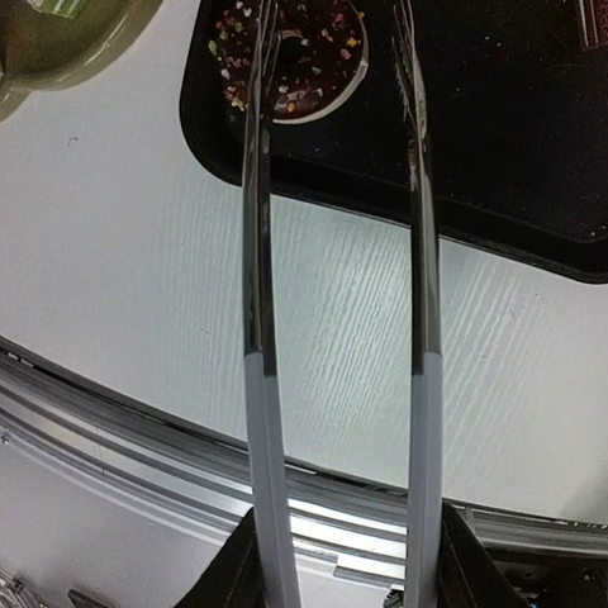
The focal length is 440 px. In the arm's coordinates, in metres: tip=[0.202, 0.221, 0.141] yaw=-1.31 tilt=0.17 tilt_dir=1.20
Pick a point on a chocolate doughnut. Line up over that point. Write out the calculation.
Chocolate doughnut: pixel (322, 62)
Where the gripper would land: (389, 305)
Gap right in the picture ≈ -0.025 m
Gap up in the picture ≈ 0.119 m
Picture right, in the arm's axes = (cos(yaw), sin(yaw)) = (cos(-1.31), sin(-1.31)) = (0.258, -0.966)
Picture up, in the arm's axes = (-sin(yaw), cos(yaw)) = (0.966, 0.258)
Move = gap right · picture right + gap up · picture up = -0.025 · (0.258, -0.966) + 0.119 · (0.966, 0.258) = (0.109, 0.055) m
Target = tip + move = (0.202, 0.221) + (0.109, 0.055) = (0.311, 0.276) m
Distance to move = √(0.109² + 0.055²) = 0.122 m
Lined up already (within 0.02 m)? 0.122 ≥ 0.02, so no
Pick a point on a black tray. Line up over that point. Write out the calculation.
Black tray: pixel (561, 145)
Where the gripper would land: (389, 305)
Gap right in the picture ≈ 0.085 m
Gap up in the picture ≈ 0.087 m
Picture right, in the arm's axes = (cos(yaw), sin(yaw)) = (cos(-1.31), sin(-1.31)) = (0.258, -0.966)
Picture up, in the arm's axes = (-sin(yaw), cos(yaw)) = (0.966, 0.258)
Move = gap right · picture right + gap up · picture up = 0.085 · (0.258, -0.966) + 0.087 · (0.966, 0.258) = (0.106, -0.060) m
Target = tip + move = (0.202, 0.221) + (0.106, -0.060) = (0.308, 0.161) m
Distance to move = √(0.106² + (-0.060)²) = 0.122 m
Lined up already (within 0.02 m)? 0.122 ≥ 0.02, so no
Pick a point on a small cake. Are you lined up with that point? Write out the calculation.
Small cake: pixel (601, 18)
Where the gripper would land: (389, 305)
Gap right in the picture ≈ 0.094 m
Gap up in the picture ≈ 0.146 m
Picture right, in the arm's axes = (cos(yaw), sin(yaw)) = (cos(-1.31), sin(-1.31)) = (0.258, -0.966)
Picture up, in the arm's axes = (-sin(yaw), cos(yaw)) = (0.966, 0.258)
Move = gap right · picture right + gap up · picture up = 0.094 · (0.258, -0.966) + 0.146 · (0.966, 0.258) = (0.165, -0.053) m
Target = tip + move = (0.202, 0.221) + (0.165, -0.053) = (0.367, 0.168) m
Distance to move = √(0.165² + (-0.053)²) = 0.173 m
Lined up (within 0.02 m)? 0.173 ≥ 0.02, so no
